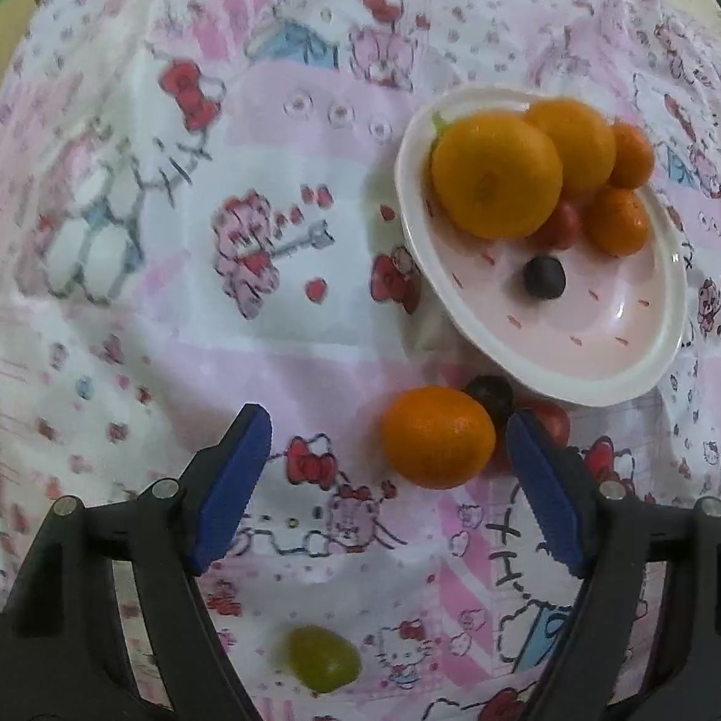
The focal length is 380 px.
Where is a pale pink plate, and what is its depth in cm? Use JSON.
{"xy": [622, 343], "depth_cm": 19.0}
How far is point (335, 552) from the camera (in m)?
0.135
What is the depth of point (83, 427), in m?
0.110
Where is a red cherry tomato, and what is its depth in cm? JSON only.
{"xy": [563, 223], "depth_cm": 18.5}
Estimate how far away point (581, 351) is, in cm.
18.5
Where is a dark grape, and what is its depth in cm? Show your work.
Location: (544, 278)
Endpoints: (543, 254), (543, 301)
Size in pixels = 301 − 254 = 47 px
Physical size ≈ 2.4 cm
Distance from the camera = focal length × physical size ÷ size in pixels = 380 × 2.4 ÷ 47 = 19.4 cm
